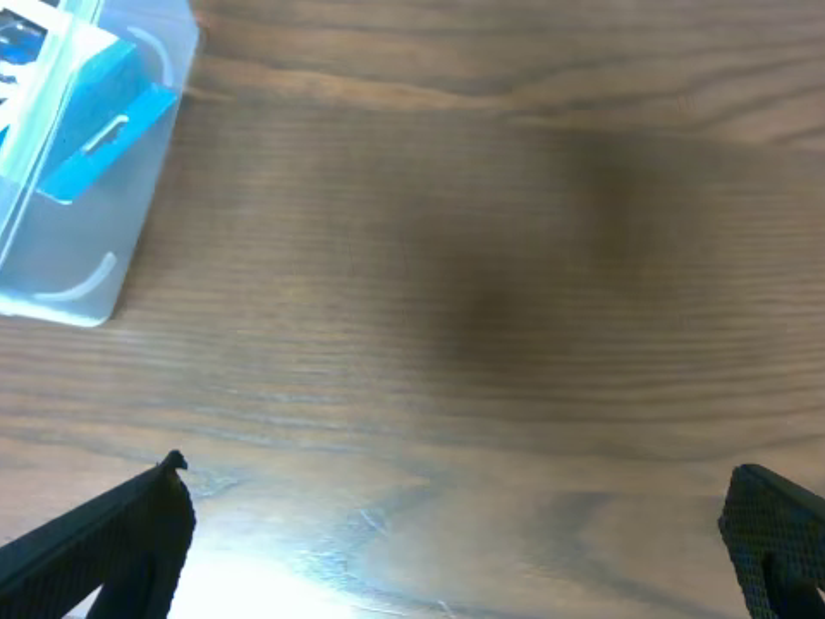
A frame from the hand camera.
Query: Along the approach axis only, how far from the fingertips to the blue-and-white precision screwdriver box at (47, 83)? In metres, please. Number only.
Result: 0.115
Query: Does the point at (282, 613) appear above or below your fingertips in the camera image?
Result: below
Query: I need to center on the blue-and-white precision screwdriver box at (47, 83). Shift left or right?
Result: left
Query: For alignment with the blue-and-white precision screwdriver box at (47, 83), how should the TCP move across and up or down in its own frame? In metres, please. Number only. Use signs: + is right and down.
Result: -0.129, -0.063
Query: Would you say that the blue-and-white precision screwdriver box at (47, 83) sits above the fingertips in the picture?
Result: yes
